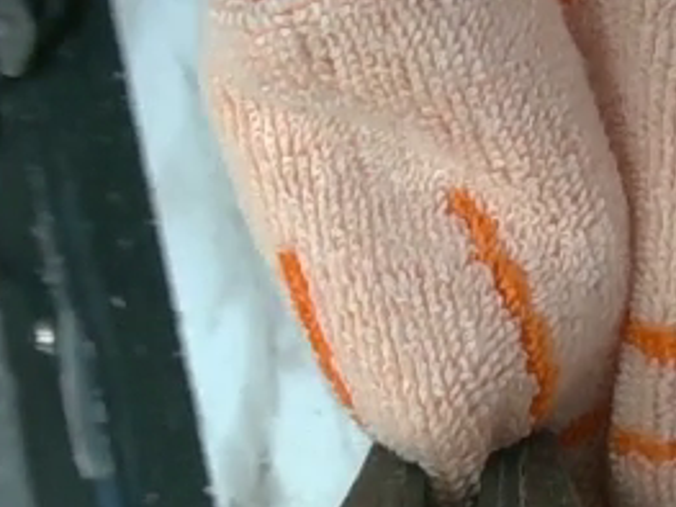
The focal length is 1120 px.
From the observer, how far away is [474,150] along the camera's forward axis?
12.4cm

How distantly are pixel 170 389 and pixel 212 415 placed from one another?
0.078ft

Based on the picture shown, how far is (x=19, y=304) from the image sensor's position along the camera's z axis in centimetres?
41.4

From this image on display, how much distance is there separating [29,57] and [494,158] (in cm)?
28.6

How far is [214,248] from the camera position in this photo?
30.7 centimetres

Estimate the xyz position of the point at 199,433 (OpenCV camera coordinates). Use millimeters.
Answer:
(-38, 51, 322)

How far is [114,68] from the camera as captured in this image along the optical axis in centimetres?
35.0

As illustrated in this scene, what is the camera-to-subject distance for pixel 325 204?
12.8 centimetres

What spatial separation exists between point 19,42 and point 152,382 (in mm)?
122

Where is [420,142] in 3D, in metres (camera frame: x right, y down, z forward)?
(0.010, -0.012, 0.126)

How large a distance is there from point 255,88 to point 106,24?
236mm

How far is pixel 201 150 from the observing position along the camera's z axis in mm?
309

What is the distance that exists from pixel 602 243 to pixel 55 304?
0.942ft

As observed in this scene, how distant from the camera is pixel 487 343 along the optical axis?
12.5 centimetres

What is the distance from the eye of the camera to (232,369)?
30.4 centimetres

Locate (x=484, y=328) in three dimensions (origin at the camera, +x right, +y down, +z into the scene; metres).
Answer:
(0.017, 0.008, 0.125)

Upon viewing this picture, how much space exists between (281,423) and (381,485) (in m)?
0.172

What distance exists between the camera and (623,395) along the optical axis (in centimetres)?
13.4
